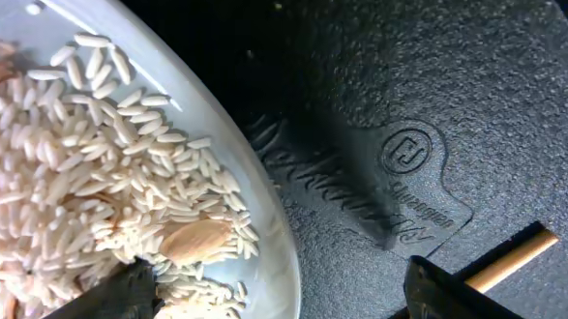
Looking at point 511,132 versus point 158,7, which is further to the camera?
point 511,132

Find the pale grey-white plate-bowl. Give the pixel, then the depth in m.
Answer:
[181, 85], 0.070 m

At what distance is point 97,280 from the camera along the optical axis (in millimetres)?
80

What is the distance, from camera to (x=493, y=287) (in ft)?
0.387

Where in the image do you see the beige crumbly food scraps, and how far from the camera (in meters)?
[69, 162], 0.072 meters

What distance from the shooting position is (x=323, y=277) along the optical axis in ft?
0.356

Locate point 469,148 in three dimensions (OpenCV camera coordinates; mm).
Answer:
(52, -3, 88)

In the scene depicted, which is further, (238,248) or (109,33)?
(238,248)

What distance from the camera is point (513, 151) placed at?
0.294 feet

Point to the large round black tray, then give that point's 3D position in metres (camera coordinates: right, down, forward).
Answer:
[436, 85], at (0.038, -0.018, 0.079)

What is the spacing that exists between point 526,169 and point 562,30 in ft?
0.127

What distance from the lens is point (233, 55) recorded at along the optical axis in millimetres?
72

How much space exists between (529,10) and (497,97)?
2.0 cm

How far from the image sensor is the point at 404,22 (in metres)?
0.071

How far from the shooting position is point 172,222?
0.083 metres

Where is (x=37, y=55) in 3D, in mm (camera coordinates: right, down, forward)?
(-52, -22, 66)

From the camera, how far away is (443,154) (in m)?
0.088

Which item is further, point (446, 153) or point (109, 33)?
point (446, 153)

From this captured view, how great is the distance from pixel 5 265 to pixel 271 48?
0.263 ft

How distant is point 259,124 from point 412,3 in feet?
0.145
